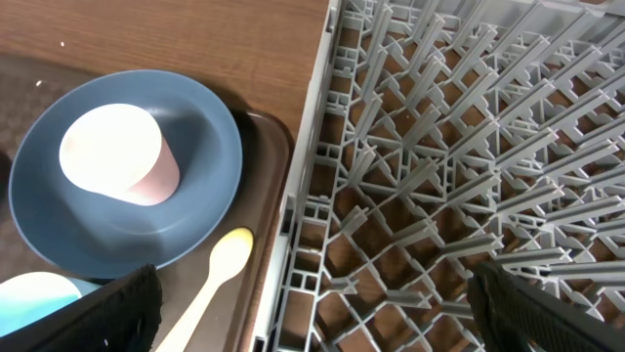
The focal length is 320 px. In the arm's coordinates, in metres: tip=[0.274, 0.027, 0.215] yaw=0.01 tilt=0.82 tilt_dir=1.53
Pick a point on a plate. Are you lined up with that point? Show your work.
Plate: pixel (99, 235)
Going straight down, the gripper lands at: (297, 299)
Offset right in the picture: about -0.192 m
Offset up in the picture: about 0.055 m
Picture right, in the arm's axes = (cos(yaw), sin(yaw)) = (cos(0.01), sin(0.01)) = (1.000, 0.010)
Picture up, in the arm's axes = (-sin(yaw), cos(yaw)) = (-0.010, 1.000)
Move = offset right * picture right + offset up * picture up = -0.192 * (1.000, 0.010) + 0.055 * (-0.010, 1.000) = (-0.193, 0.053) m
New position = tip + move = (0.274, 0.027) + (-0.193, 0.053) = (0.081, 0.080) m
Distance to move = sqrt((-0.193)^2 + 0.053^2) = 0.200 m
Lined up (within 0.02 m)? 0.200 >= 0.02, so no
